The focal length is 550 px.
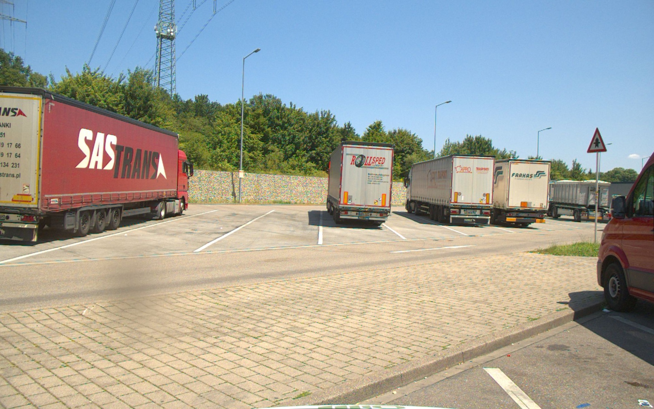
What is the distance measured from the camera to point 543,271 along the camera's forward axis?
11.3 metres

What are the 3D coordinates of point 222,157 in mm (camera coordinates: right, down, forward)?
(-10055, -3833, 50257)

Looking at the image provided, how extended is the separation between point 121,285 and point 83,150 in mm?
9278

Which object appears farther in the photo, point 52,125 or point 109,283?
point 52,125

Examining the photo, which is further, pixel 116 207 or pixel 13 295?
pixel 116 207

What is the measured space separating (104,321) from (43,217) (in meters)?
11.6

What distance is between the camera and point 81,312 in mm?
6359

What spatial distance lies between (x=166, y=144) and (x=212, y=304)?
20130mm

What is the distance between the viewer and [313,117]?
207 ft

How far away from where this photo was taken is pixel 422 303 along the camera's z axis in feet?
25.2

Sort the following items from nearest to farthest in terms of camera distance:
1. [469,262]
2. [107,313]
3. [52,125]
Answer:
[107,313] → [469,262] → [52,125]

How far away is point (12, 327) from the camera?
5646mm

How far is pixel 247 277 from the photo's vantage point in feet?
33.8

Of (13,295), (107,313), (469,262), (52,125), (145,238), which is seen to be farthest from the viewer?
(145,238)

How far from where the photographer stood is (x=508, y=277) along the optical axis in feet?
33.9

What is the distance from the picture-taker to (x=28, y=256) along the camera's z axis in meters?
13.1

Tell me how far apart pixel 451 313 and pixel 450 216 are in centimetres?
2588

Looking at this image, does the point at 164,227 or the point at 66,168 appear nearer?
the point at 66,168

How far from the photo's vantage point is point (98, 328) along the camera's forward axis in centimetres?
575

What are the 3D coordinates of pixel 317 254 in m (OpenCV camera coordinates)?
(-0.41, 1.40, 15.35)

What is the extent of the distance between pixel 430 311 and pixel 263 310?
2147mm

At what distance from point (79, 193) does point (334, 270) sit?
31.6 feet

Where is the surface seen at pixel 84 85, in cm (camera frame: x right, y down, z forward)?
(-1941, -868, 4315)
